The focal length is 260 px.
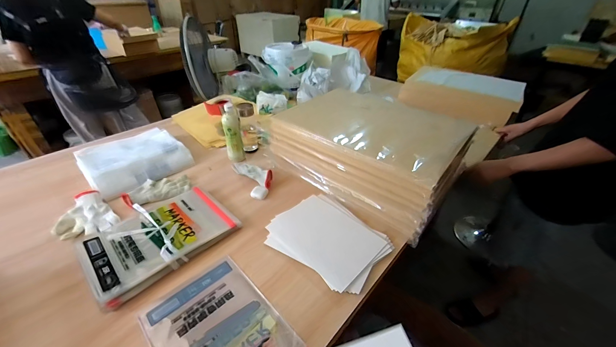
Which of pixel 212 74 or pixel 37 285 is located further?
pixel 212 74

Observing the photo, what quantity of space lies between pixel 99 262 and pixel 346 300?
1.855 ft

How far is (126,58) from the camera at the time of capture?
2116 mm

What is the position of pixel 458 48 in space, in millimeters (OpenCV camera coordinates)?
(1074, -886, 1867)

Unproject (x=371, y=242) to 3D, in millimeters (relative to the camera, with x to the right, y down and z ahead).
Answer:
(161, 176, 666)

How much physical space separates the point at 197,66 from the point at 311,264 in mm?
1271

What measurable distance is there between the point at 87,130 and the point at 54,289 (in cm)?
171.8

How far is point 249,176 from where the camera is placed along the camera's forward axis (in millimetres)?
879

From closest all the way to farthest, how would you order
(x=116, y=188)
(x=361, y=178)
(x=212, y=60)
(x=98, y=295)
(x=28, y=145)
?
1. (x=98, y=295)
2. (x=361, y=178)
3. (x=116, y=188)
4. (x=212, y=60)
5. (x=28, y=145)

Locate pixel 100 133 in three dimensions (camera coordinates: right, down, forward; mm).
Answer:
(-1501, -285, 1893)

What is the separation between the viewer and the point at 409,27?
2.227m

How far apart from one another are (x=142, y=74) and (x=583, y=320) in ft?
10.783

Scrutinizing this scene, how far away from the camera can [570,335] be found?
4.183 feet

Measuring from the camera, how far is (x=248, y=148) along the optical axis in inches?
42.03

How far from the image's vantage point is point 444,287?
150.8 cm

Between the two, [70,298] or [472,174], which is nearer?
[70,298]

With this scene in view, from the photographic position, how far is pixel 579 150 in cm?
68.6

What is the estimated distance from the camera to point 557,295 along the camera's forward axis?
1.383 m

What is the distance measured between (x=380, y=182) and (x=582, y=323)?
58.58 inches

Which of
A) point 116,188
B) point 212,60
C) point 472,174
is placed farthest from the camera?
point 212,60

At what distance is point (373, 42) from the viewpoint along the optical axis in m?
2.564

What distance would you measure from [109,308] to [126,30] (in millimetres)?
2302

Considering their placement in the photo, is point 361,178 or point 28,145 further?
point 28,145
